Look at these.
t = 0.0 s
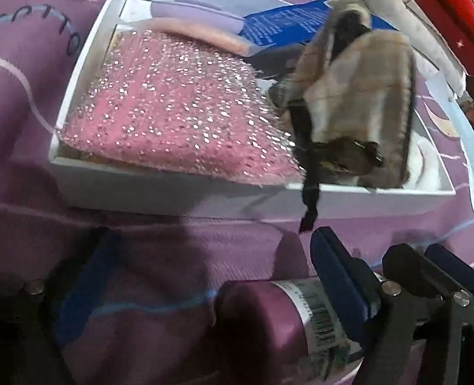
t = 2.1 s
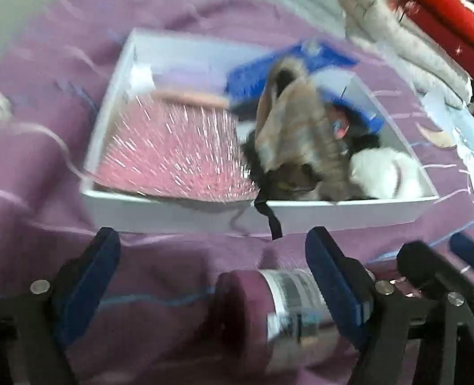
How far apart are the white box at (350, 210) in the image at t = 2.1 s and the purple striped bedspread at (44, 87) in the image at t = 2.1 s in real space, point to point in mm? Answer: ~222 mm
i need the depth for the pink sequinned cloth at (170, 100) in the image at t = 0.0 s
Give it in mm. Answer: ~91 mm
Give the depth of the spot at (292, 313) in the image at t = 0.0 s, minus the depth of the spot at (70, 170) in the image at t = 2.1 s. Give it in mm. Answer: -57 mm
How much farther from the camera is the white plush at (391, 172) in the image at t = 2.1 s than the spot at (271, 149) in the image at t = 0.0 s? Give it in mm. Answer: 104 mm
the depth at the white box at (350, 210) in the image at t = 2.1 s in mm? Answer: ~168 mm
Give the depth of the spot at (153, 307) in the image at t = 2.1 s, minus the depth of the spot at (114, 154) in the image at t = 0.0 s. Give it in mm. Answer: 51 mm
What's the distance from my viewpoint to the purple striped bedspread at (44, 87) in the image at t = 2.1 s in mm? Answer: ~146 mm
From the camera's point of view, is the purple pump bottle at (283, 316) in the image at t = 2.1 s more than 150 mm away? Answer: No
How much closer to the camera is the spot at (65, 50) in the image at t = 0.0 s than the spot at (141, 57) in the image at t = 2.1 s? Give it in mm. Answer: 145 mm
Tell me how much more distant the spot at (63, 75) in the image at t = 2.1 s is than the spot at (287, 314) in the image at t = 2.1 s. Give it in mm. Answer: ~56 mm
